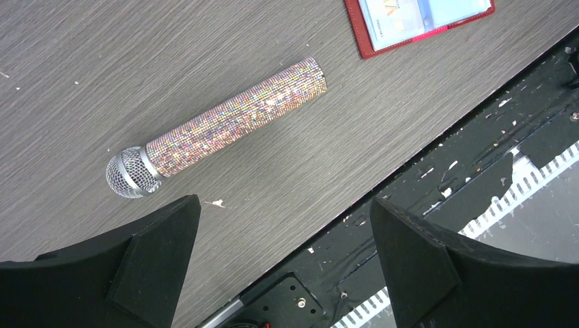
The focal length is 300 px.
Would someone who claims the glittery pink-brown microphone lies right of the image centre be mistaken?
yes
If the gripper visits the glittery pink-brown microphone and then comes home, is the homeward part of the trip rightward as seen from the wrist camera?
yes
